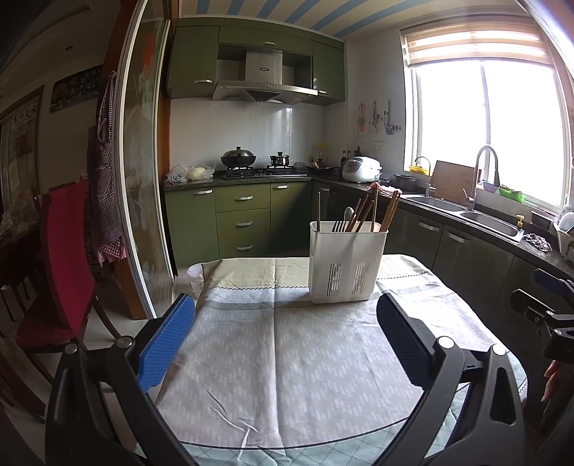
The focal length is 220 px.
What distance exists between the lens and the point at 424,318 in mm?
363

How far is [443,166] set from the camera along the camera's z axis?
1255 millimetres

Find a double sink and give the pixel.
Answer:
[492, 220]

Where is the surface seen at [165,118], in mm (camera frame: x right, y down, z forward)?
(-1106, -1076, 1618)

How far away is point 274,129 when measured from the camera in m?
2.19

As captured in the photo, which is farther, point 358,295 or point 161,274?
point 161,274

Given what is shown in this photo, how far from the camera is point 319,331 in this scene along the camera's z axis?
36.0cm

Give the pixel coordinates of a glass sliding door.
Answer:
(143, 179)

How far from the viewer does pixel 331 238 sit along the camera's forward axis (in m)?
0.38

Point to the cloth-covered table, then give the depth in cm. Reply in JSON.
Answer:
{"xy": [272, 358], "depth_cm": 30.2}

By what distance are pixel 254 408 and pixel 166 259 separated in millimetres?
1533

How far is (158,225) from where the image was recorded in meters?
1.34

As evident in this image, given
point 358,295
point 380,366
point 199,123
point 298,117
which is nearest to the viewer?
point 380,366

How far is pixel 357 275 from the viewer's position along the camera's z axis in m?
0.41

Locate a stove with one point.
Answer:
[261,172]

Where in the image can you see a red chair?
(60, 258)

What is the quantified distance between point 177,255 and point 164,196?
49.8 centimetres

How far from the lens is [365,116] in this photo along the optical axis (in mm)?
1864

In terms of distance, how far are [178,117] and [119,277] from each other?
5.169 ft

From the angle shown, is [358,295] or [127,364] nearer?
[127,364]

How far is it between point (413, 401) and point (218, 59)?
262.8 cm

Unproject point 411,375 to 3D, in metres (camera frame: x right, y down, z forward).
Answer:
(0.050, 0.055, 0.063)

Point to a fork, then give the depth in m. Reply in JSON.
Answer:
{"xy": [338, 226], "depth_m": 0.432}
